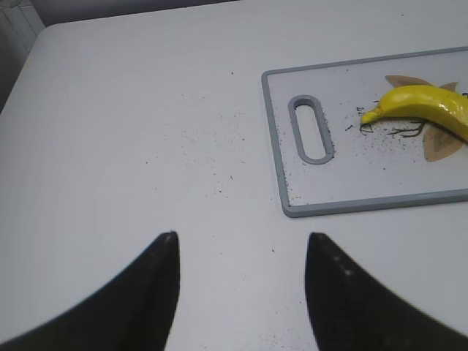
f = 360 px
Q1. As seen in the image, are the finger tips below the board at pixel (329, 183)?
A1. yes

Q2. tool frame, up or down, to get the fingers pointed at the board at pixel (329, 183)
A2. down

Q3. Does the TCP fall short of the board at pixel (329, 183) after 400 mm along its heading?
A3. no

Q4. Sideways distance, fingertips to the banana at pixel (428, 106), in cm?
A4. right by 21 cm

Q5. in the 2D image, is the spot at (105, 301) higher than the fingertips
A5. no

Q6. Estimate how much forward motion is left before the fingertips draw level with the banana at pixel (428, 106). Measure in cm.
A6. approximately 30 cm

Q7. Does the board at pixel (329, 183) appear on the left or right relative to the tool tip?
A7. right

